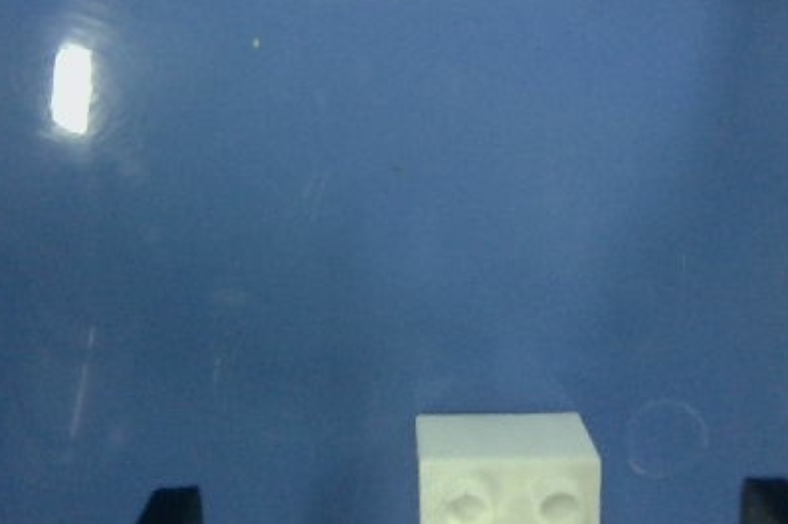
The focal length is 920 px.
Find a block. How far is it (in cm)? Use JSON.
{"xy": [509, 481], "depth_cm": 16.2}
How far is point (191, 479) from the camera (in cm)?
18.1
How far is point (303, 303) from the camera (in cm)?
17.6
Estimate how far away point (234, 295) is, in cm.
17.5
